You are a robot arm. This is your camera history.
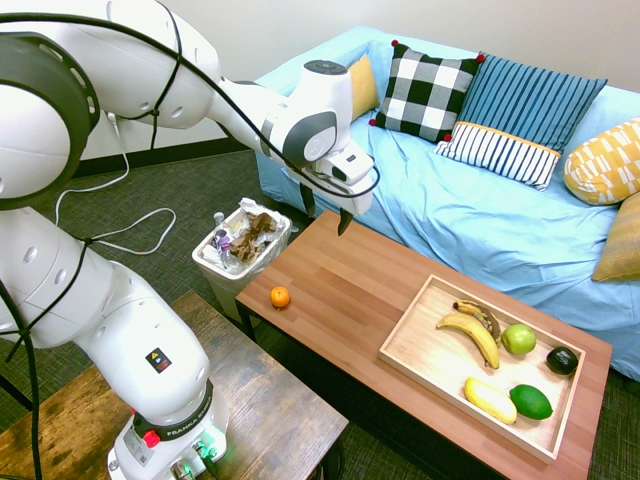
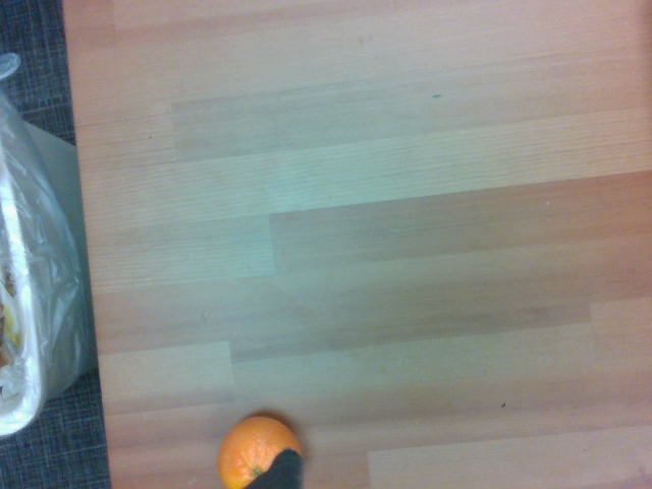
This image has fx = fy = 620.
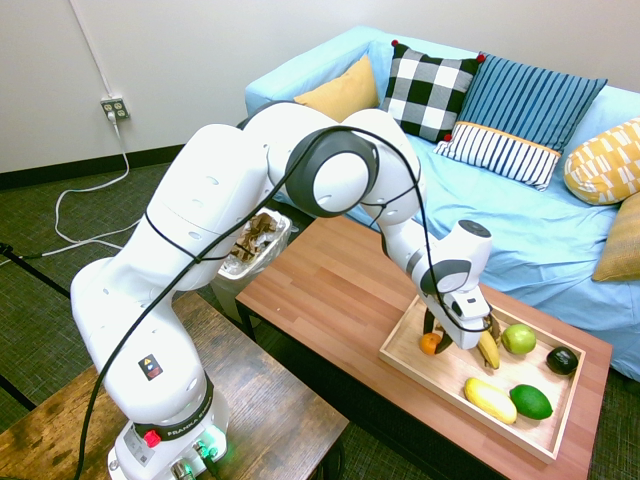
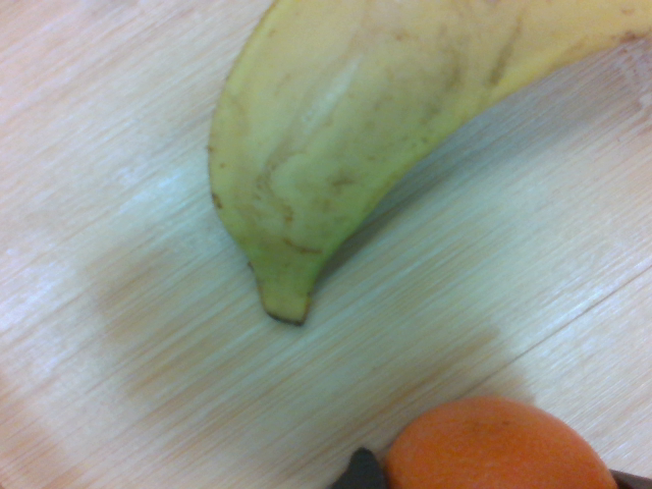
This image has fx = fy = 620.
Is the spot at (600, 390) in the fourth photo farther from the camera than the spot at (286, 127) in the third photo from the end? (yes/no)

No

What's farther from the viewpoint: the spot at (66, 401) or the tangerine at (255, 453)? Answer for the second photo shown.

spot at (66, 401)

